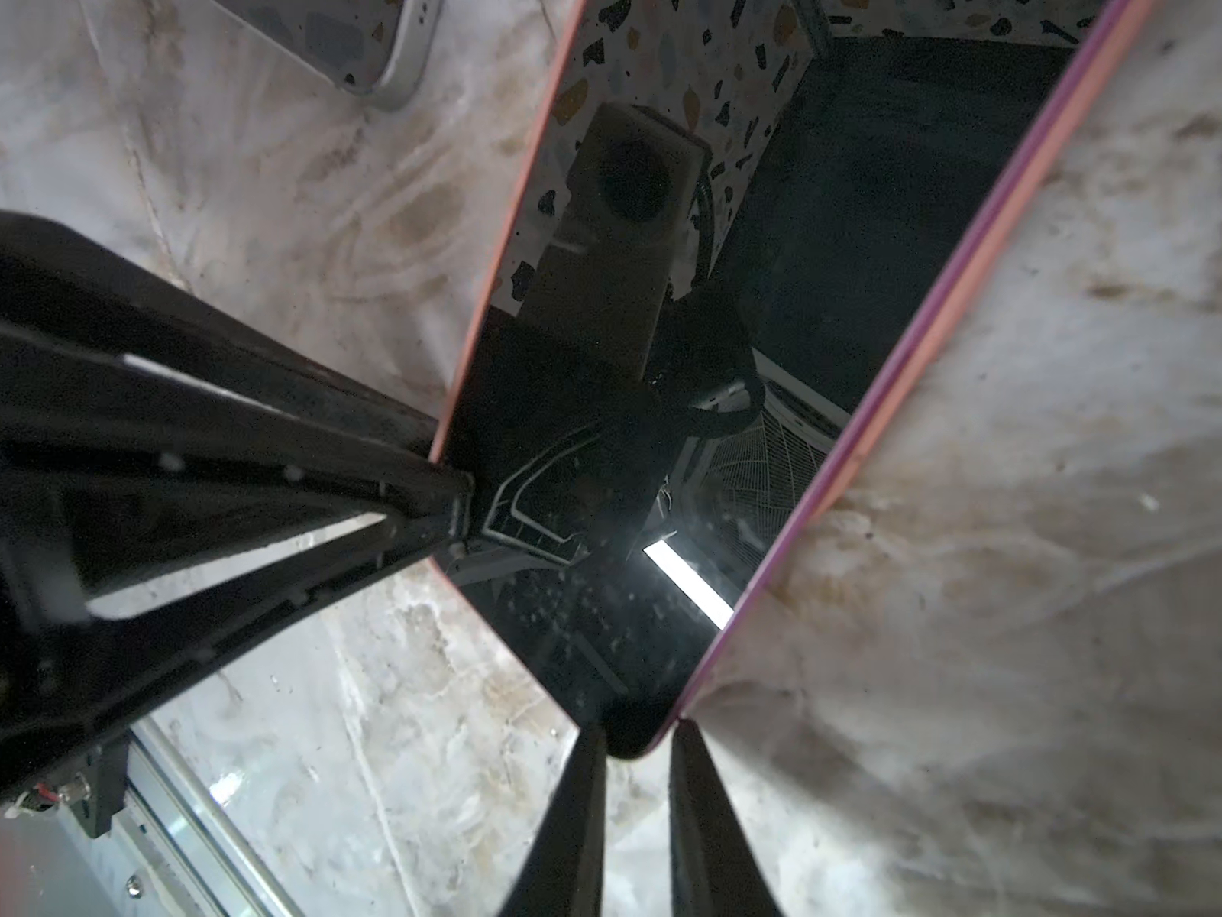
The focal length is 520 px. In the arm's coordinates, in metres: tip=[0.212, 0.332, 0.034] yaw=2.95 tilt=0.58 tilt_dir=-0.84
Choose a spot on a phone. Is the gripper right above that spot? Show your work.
Phone: at (784, 173)
Spot straight below the gripper: (650, 728)
Offset right in the picture ≈ 0.022 m
Offset up in the picture ≈ 0.093 m
Picture right, in the arm's axes = (cos(yaw), sin(yaw)) = (cos(2.95), sin(2.95)) = (-0.982, 0.190)
Picture up, in the arm's axes = (-sin(yaw), cos(yaw)) = (-0.190, -0.982)
Move = offset right × picture right + offset up × picture up = 0.022 × (-0.982, 0.190) + 0.093 × (-0.190, -0.982) = (-0.039, -0.087) m
Target = tip + move = (0.212, 0.332) + (-0.039, -0.087) = (0.173, 0.245) m
Distance to move = √((-0.039)² + (-0.087)²) = 0.095 m
Lined up (within 0.02 m)? 0.095 ≥ 0.02, so no
